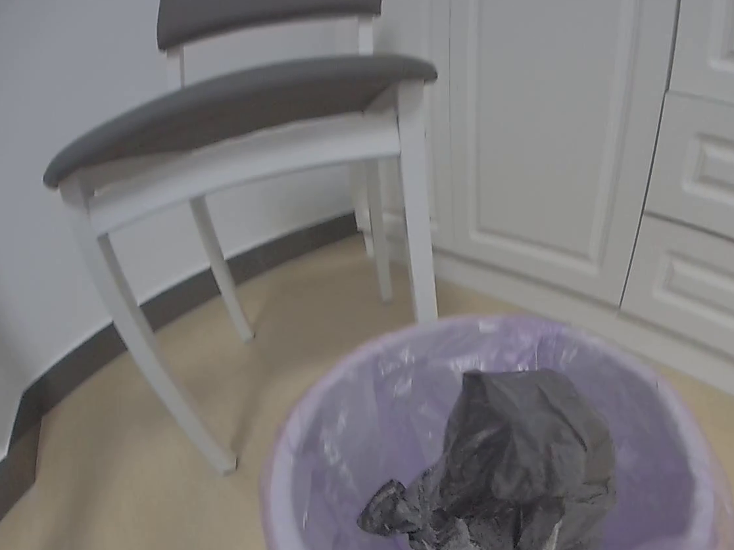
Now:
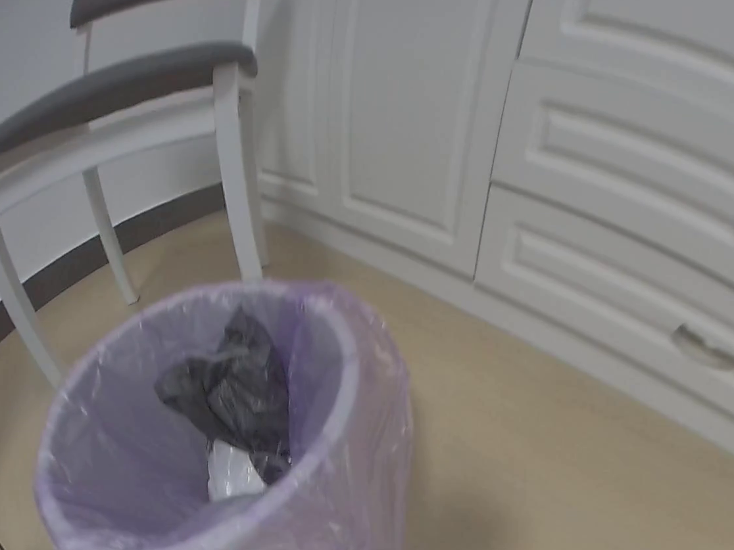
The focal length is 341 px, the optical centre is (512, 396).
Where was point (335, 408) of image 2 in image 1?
[693, 445]
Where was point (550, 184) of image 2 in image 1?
[706, 214]
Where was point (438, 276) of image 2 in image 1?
[577, 306]
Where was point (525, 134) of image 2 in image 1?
[679, 166]
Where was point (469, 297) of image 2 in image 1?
[611, 325]
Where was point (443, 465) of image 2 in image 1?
hidden
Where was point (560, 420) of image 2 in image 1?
[723, 443]
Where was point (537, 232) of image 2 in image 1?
[691, 260]
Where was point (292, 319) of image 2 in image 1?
[562, 354]
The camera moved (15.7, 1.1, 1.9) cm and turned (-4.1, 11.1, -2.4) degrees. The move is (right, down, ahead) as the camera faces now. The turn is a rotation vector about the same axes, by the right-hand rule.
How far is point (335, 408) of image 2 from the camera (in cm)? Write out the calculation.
In image 1: (693, 445)
Lens distortion: too large to triangulate
Depth ≈ 16.9 cm
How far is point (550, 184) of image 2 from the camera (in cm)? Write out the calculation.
In image 1: (706, 214)
Lens distortion: too large to triangulate
Depth ≈ 42.9 cm
